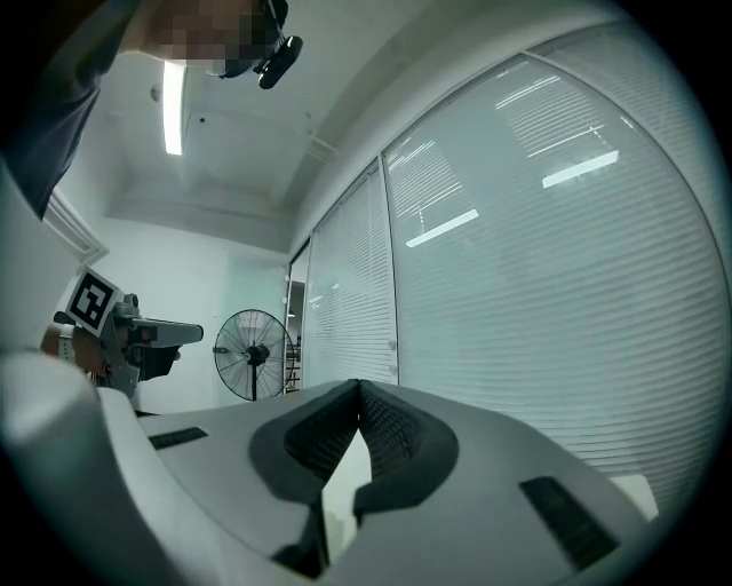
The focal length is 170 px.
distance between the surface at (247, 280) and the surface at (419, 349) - 2.356 m
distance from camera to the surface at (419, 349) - 0.584 m
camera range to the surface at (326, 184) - 1.724 m
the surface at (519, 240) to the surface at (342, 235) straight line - 1.084 m
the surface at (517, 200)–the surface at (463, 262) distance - 0.258 m
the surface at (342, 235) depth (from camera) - 1.235 m
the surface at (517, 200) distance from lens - 0.381 m
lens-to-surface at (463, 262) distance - 0.509 m
